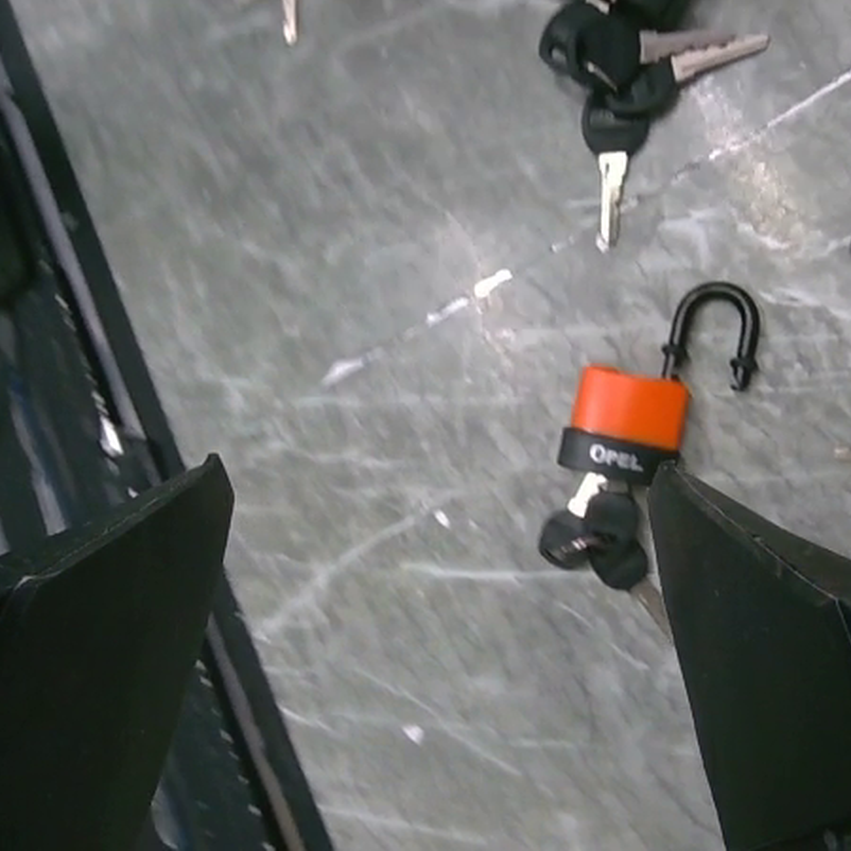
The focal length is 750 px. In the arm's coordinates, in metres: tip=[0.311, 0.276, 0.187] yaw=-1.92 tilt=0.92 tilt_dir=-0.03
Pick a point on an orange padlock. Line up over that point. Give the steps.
Orange padlock: at (628, 416)
Going straight down, the gripper lands at: (606, 434)
Error right in the image ≈ 0.008 m
Error up in the image ≈ 0.007 m
Image right, in the arm's axes = (cos(yaw), sin(yaw)) = (cos(-1.92), sin(-1.92)) = (-0.342, -0.940)
Image up, in the arm's axes = (-sin(yaw), cos(yaw)) = (0.940, -0.342)
Move = error right · image right + error up · image up = 0.008 · (-0.342, -0.940) + 0.007 · (0.940, -0.342) = (0.004, -0.010) m
New position = tip + move = (0.311, 0.276) + (0.004, -0.010) = (0.315, 0.266) m
Length of the move = √(0.004² + (-0.010)²) = 0.011 m
Lined up before moving (within 0.02 m)? 0.011 < 0.02, so yes
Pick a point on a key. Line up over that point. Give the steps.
Key: at (611, 137)
Going straight down, the gripper lands at: (606, 434)
Error right in the image ≈ -0.001 m
Error up in the image ≈ 0.120 m
Image right, in the arm's axes = (cos(yaw), sin(yaw)) = (cos(-1.92), sin(-1.92)) = (-0.342, -0.940)
Image up, in the arm's axes = (-sin(yaw), cos(yaw)) = (0.940, -0.342)
Move = error right · image right + error up · image up = -0.001 · (-0.342, -0.940) + 0.120 · (0.940, -0.342) = (0.113, -0.040) m
New position = tip + move = (0.311, 0.276) + (0.113, -0.040) = (0.424, 0.236) m
Length of the move = √(0.113² + (-0.040)²) = 0.120 m
Lined up before moving (within 0.02 m)? 0.120 ≥ 0.02, so no
